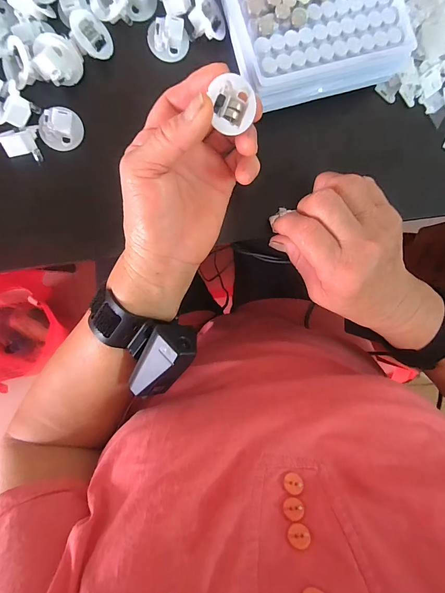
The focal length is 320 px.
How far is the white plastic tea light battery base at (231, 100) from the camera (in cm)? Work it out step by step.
Edge pixels: (231, 72), (231, 136)
Actual size ≈ 4.1 cm
Size in pixels = 136 - 72 = 64 px
Depth = focal length * actual size / size in pixels = 320 * 4.1 / 64 = 20.5 cm
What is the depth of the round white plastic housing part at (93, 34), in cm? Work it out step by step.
Edge pixels: (74, 9), (108, 59)
Actual size ≈ 4.8 cm
Size in pixels = sqrt((108 - 74)^2 + (59 - 9)^2) = 60 px
Depth = focal length * actual size / size in pixels = 320 * 4.8 / 60 = 25.6 cm
